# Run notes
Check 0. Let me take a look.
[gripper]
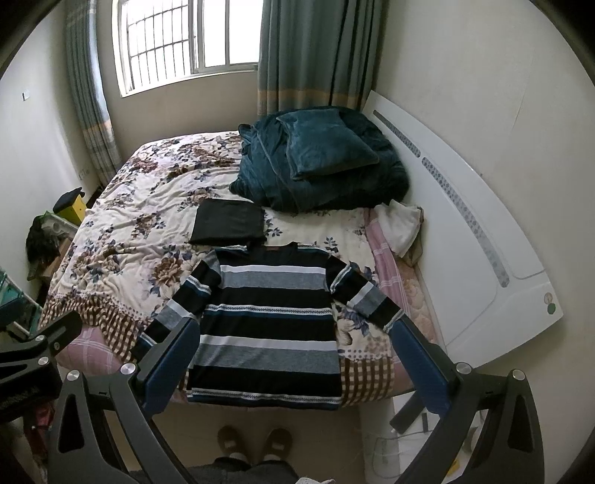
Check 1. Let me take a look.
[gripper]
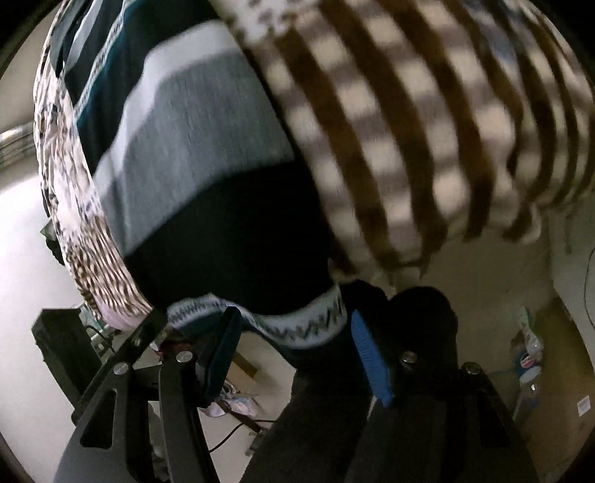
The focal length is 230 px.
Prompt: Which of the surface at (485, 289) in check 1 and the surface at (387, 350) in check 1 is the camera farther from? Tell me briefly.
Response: The surface at (485, 289) in check 1, it's more distant.

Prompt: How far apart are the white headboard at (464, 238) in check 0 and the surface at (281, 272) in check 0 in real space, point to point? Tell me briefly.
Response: Straight line: 28.0 in.

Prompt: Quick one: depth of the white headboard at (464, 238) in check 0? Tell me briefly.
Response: Looks like 26.3 in.

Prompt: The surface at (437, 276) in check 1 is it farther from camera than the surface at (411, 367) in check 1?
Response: Yes.

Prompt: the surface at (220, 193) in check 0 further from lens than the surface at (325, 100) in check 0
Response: No.

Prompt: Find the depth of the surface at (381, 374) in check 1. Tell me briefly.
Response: 2.8 in.

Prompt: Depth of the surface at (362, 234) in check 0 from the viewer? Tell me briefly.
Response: Roughly 40.1 in.

